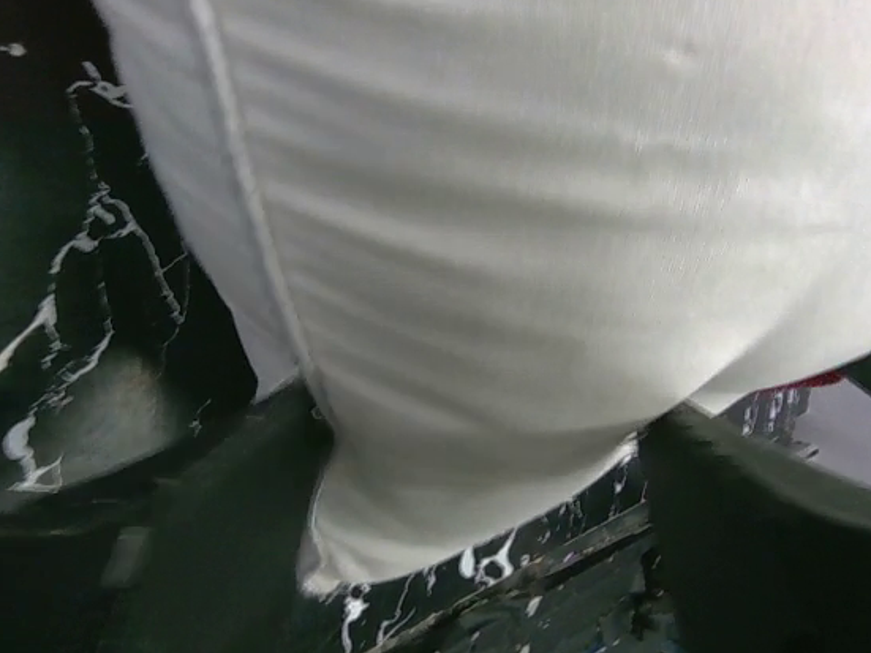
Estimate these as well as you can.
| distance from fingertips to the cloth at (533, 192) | 7.1 centimetres |
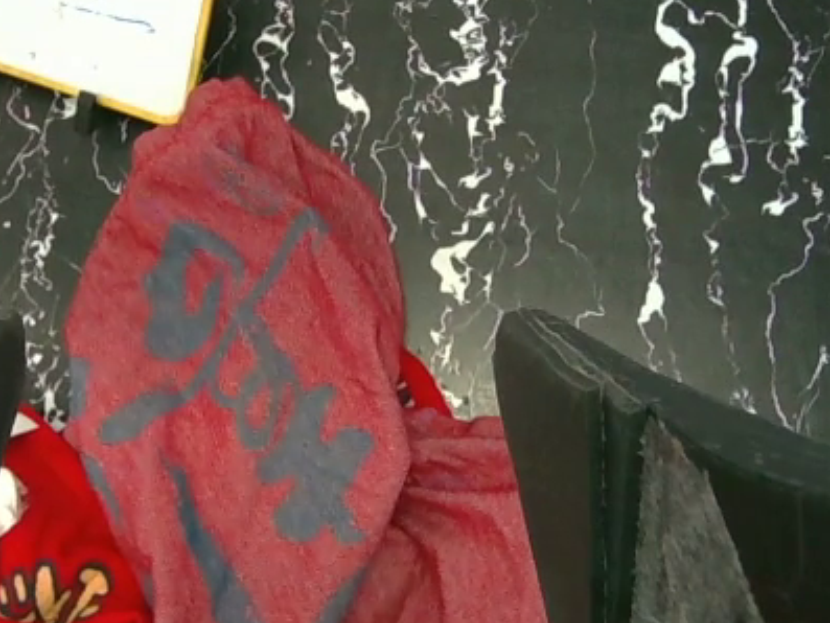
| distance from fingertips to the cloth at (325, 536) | 33.7 centimetres |
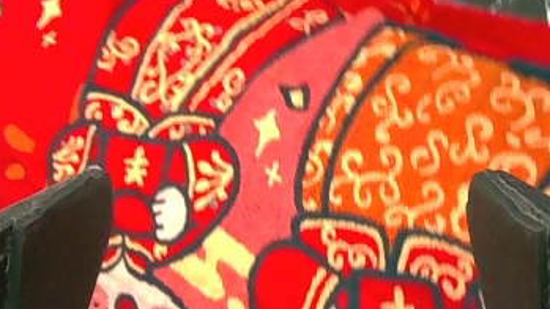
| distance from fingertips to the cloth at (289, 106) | 18.1 centimetres |
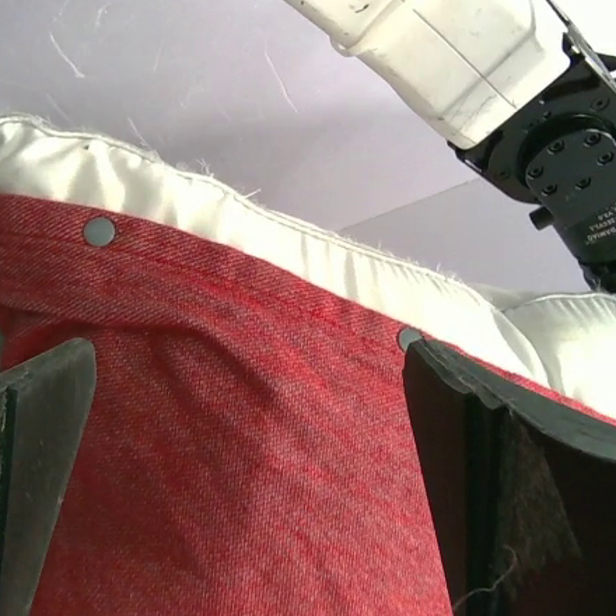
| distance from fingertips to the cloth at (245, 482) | 5.7 centimetres |
